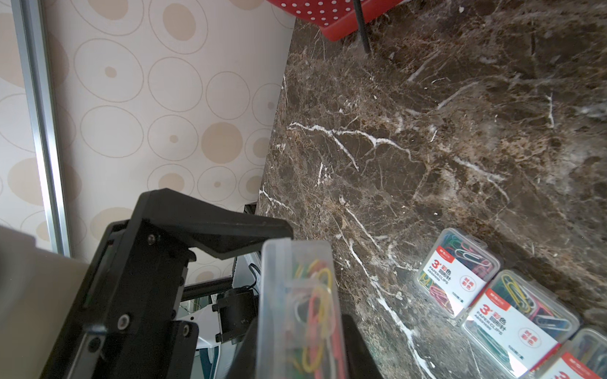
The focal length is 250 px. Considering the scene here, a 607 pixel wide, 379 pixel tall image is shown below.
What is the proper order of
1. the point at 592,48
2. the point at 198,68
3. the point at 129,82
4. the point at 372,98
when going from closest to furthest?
the point at 592,48 → the point at 372,98 → the point at 129,82 → the point at 198,68

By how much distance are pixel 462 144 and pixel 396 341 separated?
9.30 inches

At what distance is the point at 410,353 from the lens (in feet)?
0.967

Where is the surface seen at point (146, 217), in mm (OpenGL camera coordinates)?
(-87, -14, -135)

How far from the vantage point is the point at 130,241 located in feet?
0.423

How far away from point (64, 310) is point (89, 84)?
1.643ft

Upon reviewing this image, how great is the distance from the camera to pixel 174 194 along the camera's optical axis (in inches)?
5.59

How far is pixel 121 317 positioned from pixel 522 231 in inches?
11.44

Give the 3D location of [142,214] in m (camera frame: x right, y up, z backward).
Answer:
(-0.090, -0.013, -0.136)

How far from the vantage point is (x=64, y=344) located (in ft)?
0.355

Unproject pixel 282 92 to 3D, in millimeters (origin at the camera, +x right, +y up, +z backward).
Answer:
(-47, 206, -558)

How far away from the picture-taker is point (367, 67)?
35.1 cm

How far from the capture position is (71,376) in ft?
0.344

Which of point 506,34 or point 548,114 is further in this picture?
point 506,34

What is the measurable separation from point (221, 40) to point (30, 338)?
55.6 centimetres

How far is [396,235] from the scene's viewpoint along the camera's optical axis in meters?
0.309

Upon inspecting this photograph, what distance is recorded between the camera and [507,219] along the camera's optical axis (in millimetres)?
217

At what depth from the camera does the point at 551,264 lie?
19.4 cm

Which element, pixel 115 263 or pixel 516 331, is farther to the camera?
pixel 516 331

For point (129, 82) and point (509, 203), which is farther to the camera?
point (129, 82)

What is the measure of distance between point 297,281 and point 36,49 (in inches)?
22.69

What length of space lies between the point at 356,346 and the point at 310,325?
2.0cm

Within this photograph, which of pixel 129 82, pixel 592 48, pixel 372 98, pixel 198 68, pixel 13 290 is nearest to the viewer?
pixel 13 290
